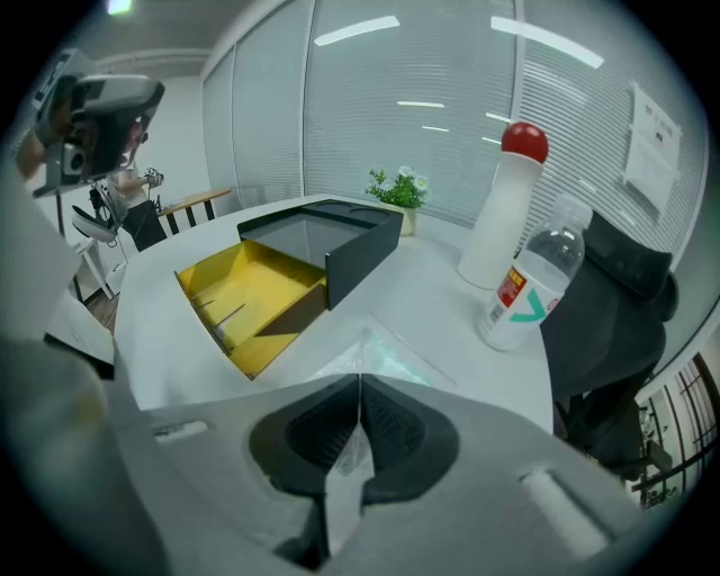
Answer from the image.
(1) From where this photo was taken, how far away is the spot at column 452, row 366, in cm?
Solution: The camera is 16.6 centimeters from the spot at column 452, row 366.
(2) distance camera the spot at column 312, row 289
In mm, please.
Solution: That's 173 millimeters.
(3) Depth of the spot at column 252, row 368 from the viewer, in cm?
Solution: The camera is 13.3 centimeters from the spot at column 252, row 368.
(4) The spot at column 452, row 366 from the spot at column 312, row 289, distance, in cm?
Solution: About 17.4 centimeters, straight-line.
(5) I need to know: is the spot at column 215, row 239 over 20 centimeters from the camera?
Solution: yes
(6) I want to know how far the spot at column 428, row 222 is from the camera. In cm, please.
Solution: It's roughly 62.4 centimeters from the lens.
